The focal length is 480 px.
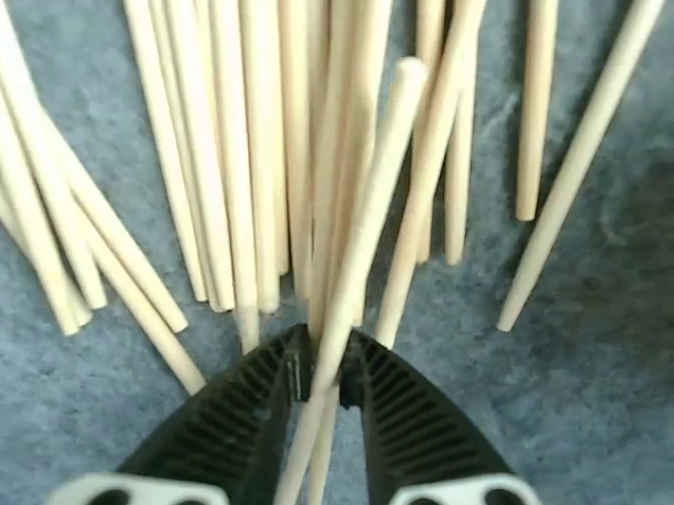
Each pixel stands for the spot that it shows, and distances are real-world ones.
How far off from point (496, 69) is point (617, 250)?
58 millimetres

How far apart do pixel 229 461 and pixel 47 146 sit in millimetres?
81

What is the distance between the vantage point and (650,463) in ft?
0.49

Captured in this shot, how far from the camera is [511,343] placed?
0.444 feet

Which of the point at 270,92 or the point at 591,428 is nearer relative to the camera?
the point at 270,92

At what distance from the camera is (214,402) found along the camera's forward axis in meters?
0.10

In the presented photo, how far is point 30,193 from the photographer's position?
0.11 metres

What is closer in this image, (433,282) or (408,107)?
(408,107)

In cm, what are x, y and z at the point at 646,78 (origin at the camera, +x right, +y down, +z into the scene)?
(7.2, -4.1, 11.0)

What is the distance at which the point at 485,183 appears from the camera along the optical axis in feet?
0.39

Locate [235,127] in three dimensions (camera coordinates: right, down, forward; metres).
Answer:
(-0.023, -0.029, 0.110)

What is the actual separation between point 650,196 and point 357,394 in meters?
0.09

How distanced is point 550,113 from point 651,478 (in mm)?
124

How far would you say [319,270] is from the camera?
0.400ft

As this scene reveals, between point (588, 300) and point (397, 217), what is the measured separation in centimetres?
5.8

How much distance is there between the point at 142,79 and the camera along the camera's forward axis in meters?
0.11

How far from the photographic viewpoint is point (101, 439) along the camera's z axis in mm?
151

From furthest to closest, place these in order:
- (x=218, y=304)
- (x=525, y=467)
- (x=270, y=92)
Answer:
(x=525, y=467), (x=218, y=304), (x=270, y=92)

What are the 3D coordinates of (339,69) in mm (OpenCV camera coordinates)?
(1, -40, 104)

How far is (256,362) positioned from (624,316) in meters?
0.10

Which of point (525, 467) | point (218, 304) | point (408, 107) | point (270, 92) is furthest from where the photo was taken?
point (525, 467)

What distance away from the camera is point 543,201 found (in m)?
0.12

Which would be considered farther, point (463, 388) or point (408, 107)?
point (463, 388)
